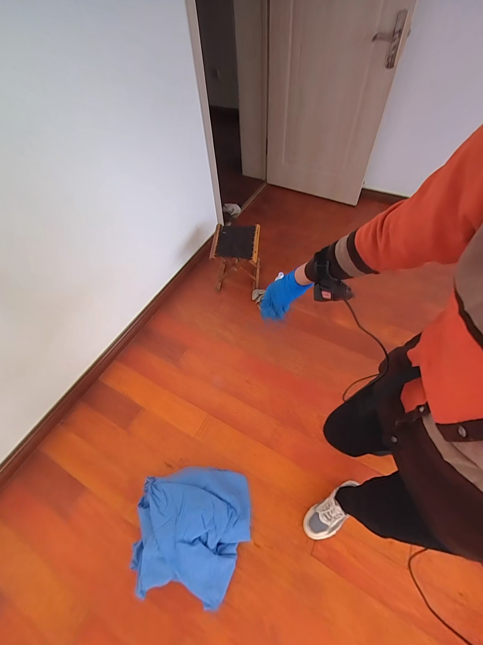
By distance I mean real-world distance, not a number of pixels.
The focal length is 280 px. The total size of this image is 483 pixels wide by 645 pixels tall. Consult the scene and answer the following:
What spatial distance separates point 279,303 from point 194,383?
90.7 centimetres

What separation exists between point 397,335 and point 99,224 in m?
1.618

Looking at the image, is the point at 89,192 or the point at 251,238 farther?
the point at 251,238

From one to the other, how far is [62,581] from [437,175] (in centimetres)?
165.2

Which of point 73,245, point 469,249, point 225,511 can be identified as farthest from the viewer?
point 73,245

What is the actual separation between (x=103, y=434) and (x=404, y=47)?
2618 mm

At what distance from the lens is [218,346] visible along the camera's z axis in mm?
1568

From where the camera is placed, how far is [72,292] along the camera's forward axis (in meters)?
1.417

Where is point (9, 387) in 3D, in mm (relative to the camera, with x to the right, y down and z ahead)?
(-1074, 299, 1290)

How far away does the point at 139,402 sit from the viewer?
4.647 ft

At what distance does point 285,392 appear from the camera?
4.643 feet

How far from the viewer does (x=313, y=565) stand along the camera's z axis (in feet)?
3.419

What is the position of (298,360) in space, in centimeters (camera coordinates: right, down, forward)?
(31.3, 20.8, 152.9)

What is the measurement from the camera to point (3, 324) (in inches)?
48.33

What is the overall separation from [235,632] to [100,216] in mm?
1675

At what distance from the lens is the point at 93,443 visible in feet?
4.342

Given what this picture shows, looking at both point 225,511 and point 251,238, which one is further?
point 251,238

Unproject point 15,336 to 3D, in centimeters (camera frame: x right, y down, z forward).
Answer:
(-103.1, 6.4, 127.4)

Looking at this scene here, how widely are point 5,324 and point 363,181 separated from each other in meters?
2.543

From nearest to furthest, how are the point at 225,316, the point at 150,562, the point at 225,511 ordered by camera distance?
the point at 150,562 < the point at 225,511 < the point at 225,316

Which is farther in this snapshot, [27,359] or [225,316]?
[225,316]

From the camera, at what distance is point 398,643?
0.920m

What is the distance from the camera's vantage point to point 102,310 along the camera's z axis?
1572mm
